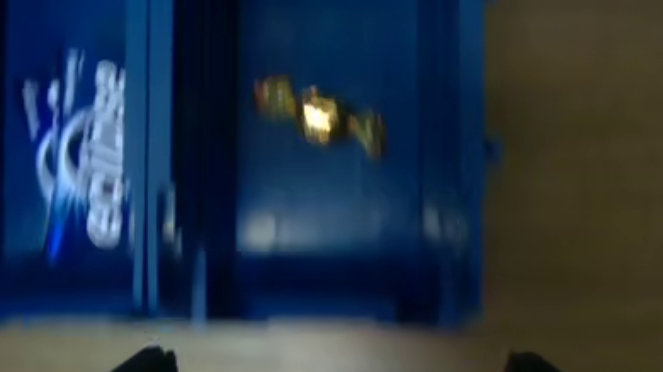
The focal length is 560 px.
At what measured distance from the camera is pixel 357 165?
0.799 feet

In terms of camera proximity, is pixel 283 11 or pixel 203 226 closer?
pixel 203 226

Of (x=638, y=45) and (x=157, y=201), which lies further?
(x=638, y=45)

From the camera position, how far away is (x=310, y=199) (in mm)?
244

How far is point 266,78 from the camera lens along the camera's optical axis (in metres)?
0.245

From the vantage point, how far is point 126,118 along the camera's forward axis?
0.166 m

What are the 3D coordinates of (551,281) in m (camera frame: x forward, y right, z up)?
(0.243, 0.097, -0.042)

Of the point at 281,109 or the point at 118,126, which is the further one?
the point at 281,109

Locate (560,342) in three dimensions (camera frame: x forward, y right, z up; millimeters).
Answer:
(242, 101, -69)

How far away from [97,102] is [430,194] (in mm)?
128

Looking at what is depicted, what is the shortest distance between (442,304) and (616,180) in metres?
0.111

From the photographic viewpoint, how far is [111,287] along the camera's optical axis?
0.222 meters

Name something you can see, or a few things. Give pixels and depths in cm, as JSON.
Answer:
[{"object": "gold candy", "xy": [318, 118], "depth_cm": 23.6}, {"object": "blue candy", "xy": [87, 152], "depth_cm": 19.7}]

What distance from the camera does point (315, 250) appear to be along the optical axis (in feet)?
0.799

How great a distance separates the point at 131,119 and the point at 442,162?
0.334 ft

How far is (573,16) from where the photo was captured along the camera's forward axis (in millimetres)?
247

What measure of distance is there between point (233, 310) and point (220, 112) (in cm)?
7.7

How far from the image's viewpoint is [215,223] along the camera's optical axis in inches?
8.51
